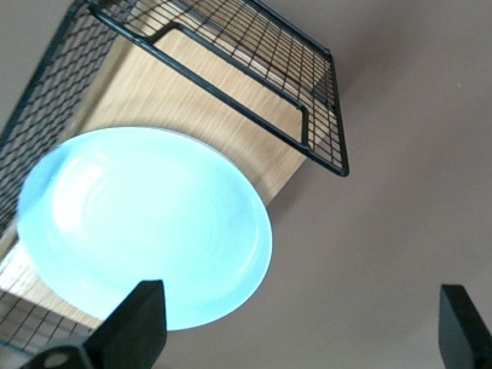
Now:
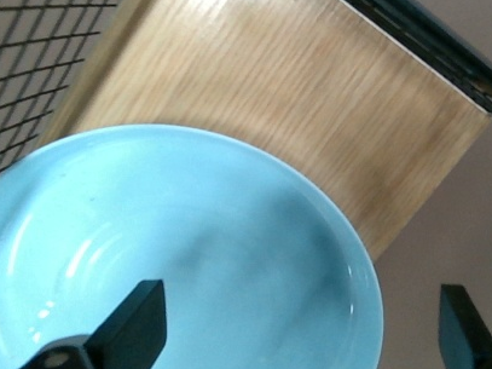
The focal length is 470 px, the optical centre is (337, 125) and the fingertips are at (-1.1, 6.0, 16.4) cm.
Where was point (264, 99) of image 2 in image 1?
[198, 107]
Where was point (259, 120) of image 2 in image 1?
[196, 119]
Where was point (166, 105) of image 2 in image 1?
[140, 111]
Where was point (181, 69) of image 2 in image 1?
[148, 91]
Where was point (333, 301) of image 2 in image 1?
[246, 222]
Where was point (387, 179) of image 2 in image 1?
[275, 153]
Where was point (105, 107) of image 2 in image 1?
[103, 112]
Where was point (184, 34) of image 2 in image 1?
[147, 72]
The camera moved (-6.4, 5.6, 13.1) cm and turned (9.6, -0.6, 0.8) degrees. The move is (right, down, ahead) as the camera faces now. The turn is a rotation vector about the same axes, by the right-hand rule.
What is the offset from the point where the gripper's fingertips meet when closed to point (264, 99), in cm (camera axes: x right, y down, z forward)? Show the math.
In image 1: (198, 107)
Lens distortion: small
Without the rotation = (198, 107) rotated by (-9.6, 0.6, -0.8) degrees = (203, 188)
Parallax in y = 188 - 99 = 89 px
Pixels from centre = 188 - 125 = 63 px
Depth = (focal length · move down - pixels from centre · move ahead) / parallax = (470 · 5.6 - 63 · 13.1) / 89 = (2632 - 825.3) / 89 = 1806.7 / 89 = 20.3 cm
Right of the camera = (x - centre x) · depth / focal length = (264 - 337) · 20.3 / 470 = -3.2 cm
Down from the camera = (y - centre y) · depth / focal length = (99 - 125) · 20.3 / 470 = -1.1 cm
From the fingertips = (right, down, depth) - fingertips = (-3.2, -1.1, 20.3) - (-1.1, 6.0, 16.4) = (-2.1, -7.1, 3.9) cm
Is that point where the fingertips would close? no
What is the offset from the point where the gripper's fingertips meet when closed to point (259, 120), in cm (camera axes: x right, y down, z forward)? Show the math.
In image 1: (196, 119)
Lens distortion: small
Without the rotation = (196, 119) rotated by (-9.6, 0.6, -0.8) degrees = (200, 200)
Parallax in y = 200 - 120 = 80 px
Pixels from centre = 200 - 125 = 75 px
Depth = (focal length · move down - pixels from centre · move ahead) / parallax = (470 · 5.6 - 75 · 13.1) / 80 = (2632 - 982.5) / 80 = 1649.5 / 80 = 20.6 cm
Right of the camera = (x - centre x) · depth / focal length = (259 - 337) · 20.6 / 470 = -3.4 cm
Down from the camera = (y - centre y) · depth / focal length = (120 - 125) · 20.6 / 470 = -0.2 cm
From the fingertips = (right, down, depth) - fingertips = (-3.4, -0.2, 20.6) - (-1.1, 6.0, 16.4) = (-2.3, -6.2, 4.2) cm
Is that point where the fingertips would close? no
